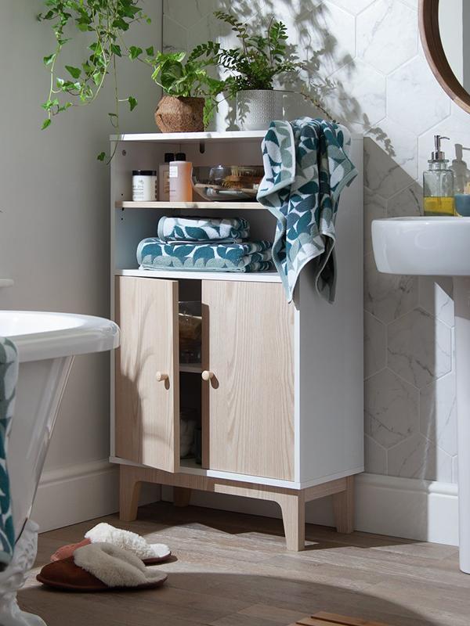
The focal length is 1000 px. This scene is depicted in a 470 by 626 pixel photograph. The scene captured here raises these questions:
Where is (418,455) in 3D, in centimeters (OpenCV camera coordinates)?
(56, 43, 303)

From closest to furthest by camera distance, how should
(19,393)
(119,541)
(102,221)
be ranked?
(19,393), (119,541), (102,221)

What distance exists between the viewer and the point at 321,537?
302 centimetres

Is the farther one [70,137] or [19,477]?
[70,137]

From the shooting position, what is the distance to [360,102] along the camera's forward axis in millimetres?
3086

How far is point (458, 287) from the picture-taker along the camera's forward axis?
2.61 m

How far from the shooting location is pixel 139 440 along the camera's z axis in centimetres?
311

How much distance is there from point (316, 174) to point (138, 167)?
769 mm

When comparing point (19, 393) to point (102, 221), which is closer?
point (19, 393)

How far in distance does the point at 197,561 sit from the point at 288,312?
0.74 meters

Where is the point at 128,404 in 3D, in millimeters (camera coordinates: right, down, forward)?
(-337, 288, 3148)

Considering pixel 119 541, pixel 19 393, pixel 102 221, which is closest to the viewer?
pixel 19 393

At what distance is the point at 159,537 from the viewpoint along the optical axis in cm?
302

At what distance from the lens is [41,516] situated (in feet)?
10.0

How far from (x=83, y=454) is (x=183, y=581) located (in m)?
0.79

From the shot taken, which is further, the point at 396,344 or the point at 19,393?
the point at 396,344

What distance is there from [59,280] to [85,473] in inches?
24.9

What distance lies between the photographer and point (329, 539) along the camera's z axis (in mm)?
3008

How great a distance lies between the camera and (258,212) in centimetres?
332

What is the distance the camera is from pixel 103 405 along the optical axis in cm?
334

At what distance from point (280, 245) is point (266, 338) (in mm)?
276

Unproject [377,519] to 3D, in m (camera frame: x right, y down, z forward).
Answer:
(0.44, 0.64, 3.08)

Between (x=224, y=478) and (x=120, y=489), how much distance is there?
16.7 inches
